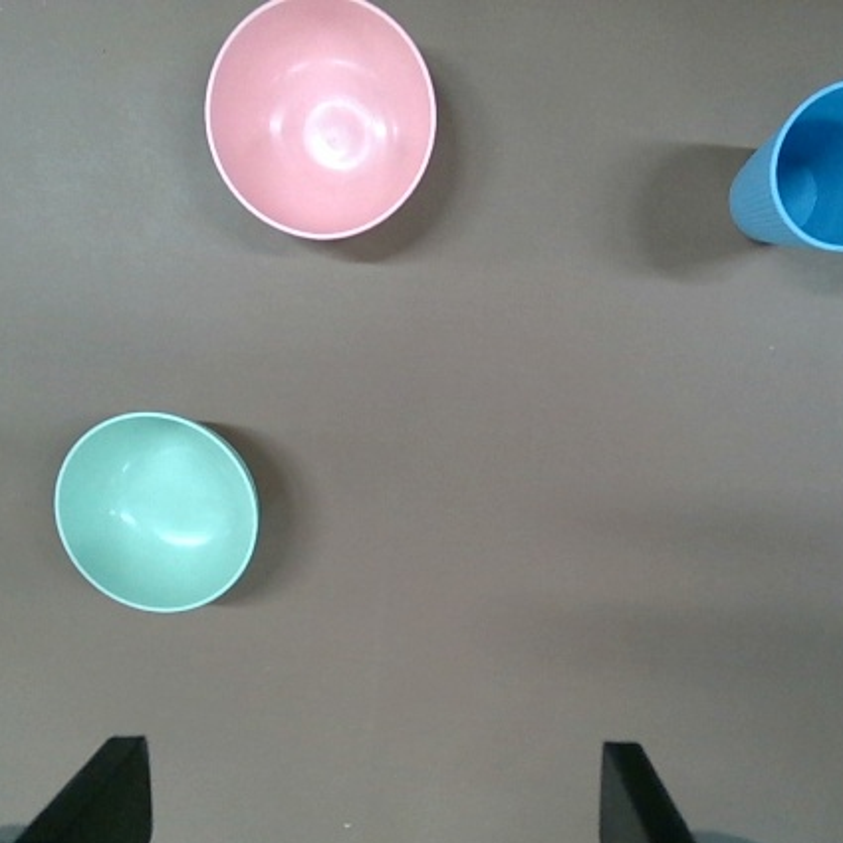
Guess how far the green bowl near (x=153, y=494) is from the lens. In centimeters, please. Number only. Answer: 54.5
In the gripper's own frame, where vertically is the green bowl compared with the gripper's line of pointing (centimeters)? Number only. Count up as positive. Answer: 0.4
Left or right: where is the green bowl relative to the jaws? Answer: left
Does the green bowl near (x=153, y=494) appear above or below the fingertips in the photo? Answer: above
